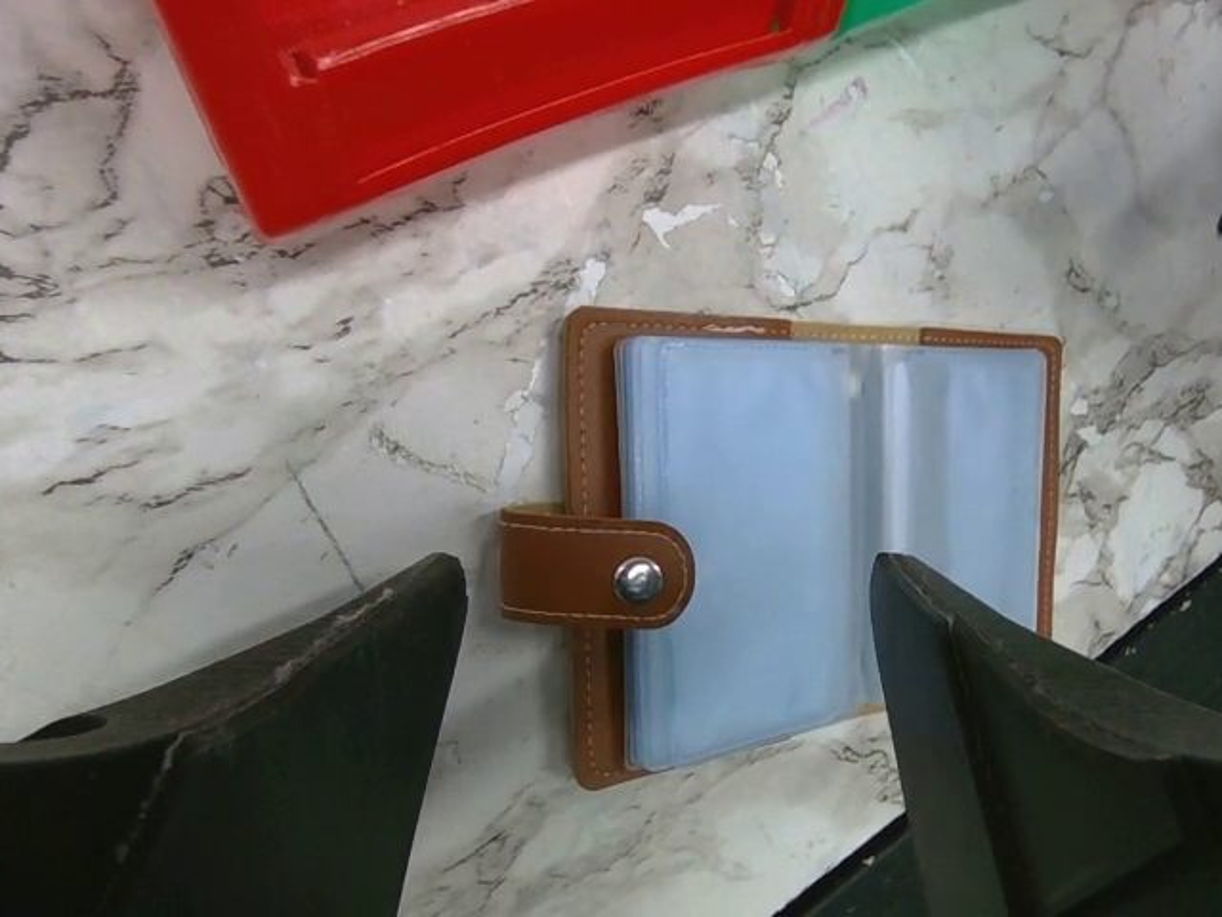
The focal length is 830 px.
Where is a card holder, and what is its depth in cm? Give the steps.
Position in the image: (913, 425)
Endpoints: (766, 739), (788, 321)
Apparent size = sqrt((788 - 766)^2 + (739 - 321)^2) = 419 px
Physical size: about 10.0 cm
Distance from the camera = focal length * physical size / apparent size = 830 * 10.0 / 419 = 19.8 cm
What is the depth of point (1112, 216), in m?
0.267
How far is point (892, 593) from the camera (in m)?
0.135
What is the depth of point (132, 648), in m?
0.142
